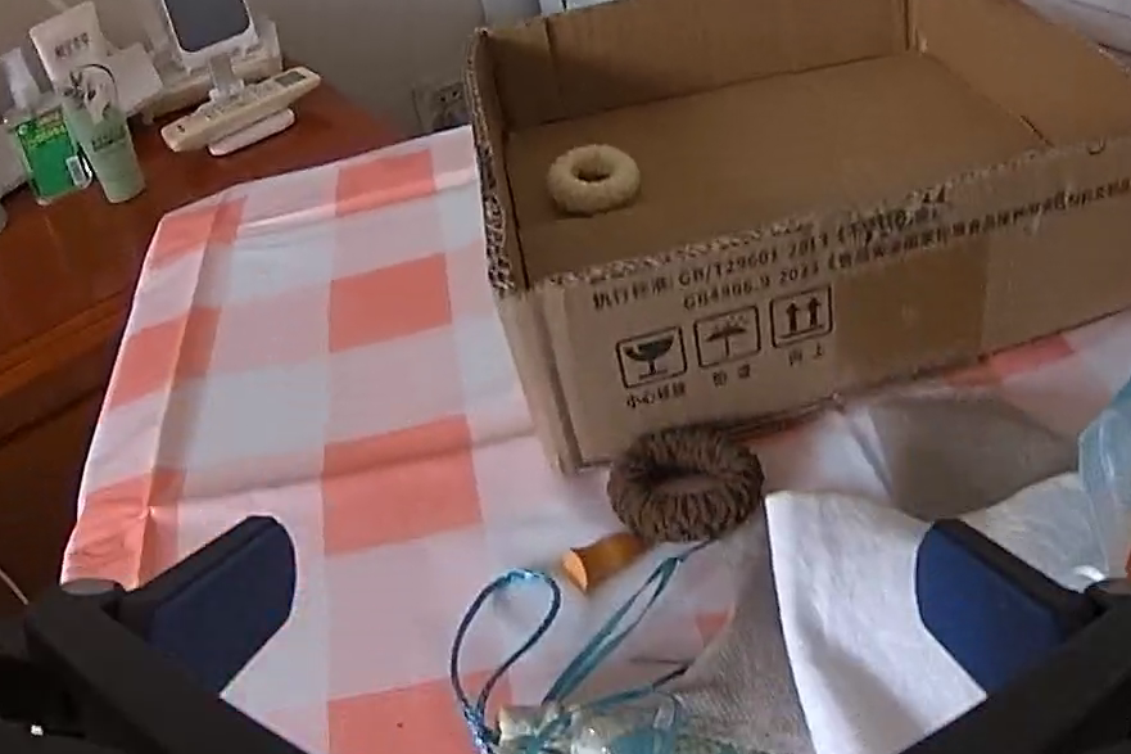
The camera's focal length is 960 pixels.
I need the wooden nightstand located at (x=13, y=298) at the brown scrunchie located at (x=686, y=484). Do I move it left or right in the picture?
Right

does moving the wooden nightstand located at (x=13, y=298) to the brown scrunchie located at (x=686, y=484) mean bringing it closer to the camera or farther from the camera?
Closer

Does moving the white cloth located at (x=854, y=619) to where the wooden nightstand located at (x=13, y=298) is mean moving it farther from the camera or closer to the camera?
Farther

In the picture, is the wooden nightstand located at (x=13, y=298) further left or further right than the white cloth located at (x=854, y=619)?
Left

The brown scrunchie located at (x=686, y=484) narrower than 1 inch? Answer yes or no.
No

With respect to the picture, does the wooden nightstand located at (x=13, y=298) head down or up to reach the brown scrunchie located at (x=686, y=484)?
Down

From the wooden nightstand located at (x=13, y=298), which vertical direction in the image leads to the white cloth located at (x=854, y=619)? Say up or down.
Down

